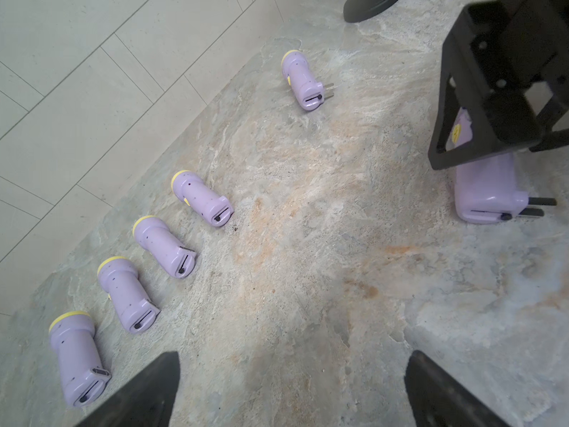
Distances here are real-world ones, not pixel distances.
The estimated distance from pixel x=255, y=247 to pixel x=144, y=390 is 20.8 centimeters.
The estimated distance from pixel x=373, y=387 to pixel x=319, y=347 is 4.6 centimeters.
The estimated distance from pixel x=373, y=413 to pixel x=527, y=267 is 13.6 centimeters.
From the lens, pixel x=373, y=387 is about 15.6 centimeters away.
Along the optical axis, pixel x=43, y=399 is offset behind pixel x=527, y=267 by 17.0 centimeters.
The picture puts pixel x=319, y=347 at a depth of 18.7 centimeters.
